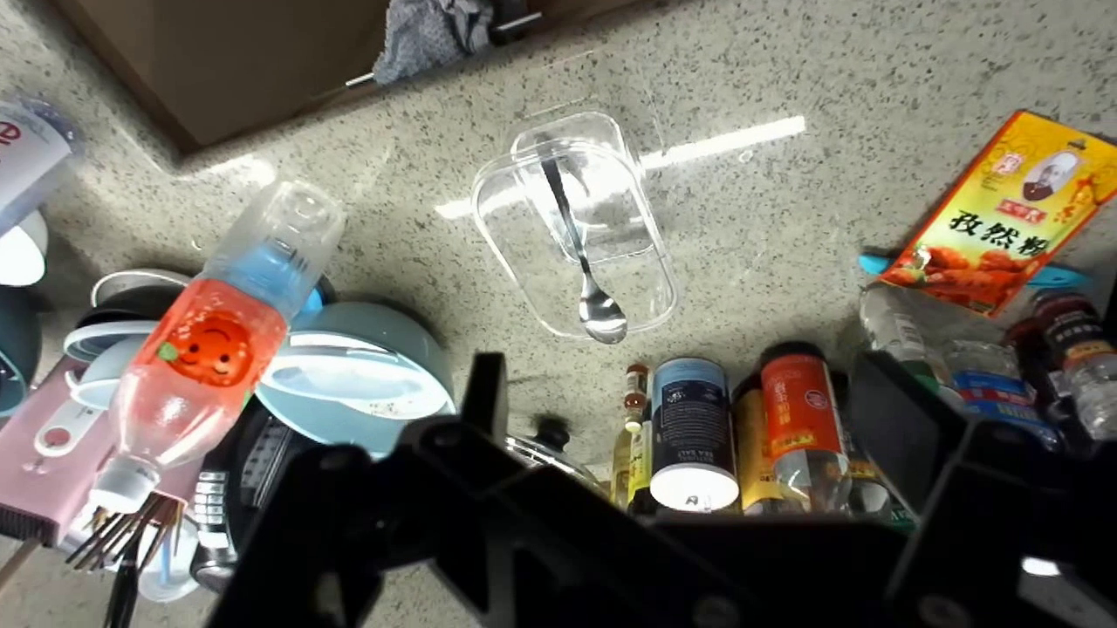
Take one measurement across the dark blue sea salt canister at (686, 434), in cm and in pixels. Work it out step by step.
Real span ≈ 7.7 cm
Opposite edges: (653, 434), (729, 434)
Span in pixels = 729 - 653 = 76 px
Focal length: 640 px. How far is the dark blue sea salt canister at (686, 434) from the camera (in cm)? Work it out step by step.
Depth = focal length · real span / span in pixels = 640 · 7.7 / 76 = 64.8 cm
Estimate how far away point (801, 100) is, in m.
0.477
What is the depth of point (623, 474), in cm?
75.4
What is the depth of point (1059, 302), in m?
0.558
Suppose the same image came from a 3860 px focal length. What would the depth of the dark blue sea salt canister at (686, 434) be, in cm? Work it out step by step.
Depth = focal length · real span / span in pixels = 3860 · 7.7 / 76 = 391.1 cm
